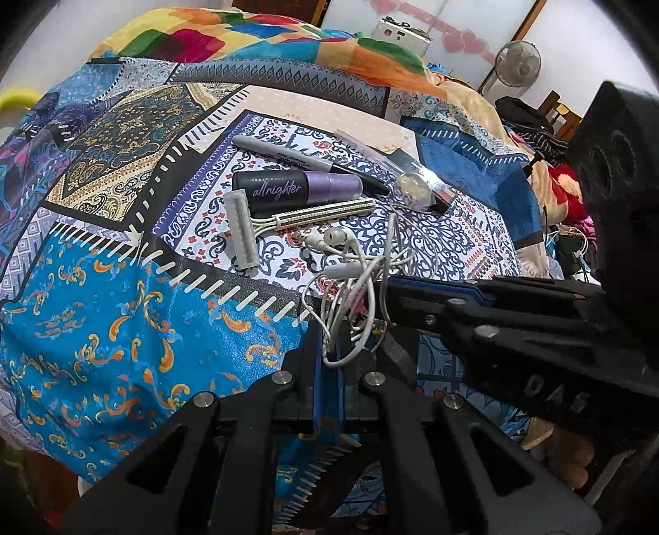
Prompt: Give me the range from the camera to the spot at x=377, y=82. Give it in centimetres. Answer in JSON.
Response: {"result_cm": 31.6}

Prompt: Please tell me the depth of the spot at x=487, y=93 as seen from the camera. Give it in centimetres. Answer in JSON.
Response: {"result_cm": 138.7}

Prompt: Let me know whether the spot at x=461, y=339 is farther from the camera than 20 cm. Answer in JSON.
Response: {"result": false}

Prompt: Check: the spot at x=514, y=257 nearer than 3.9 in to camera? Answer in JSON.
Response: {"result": false}

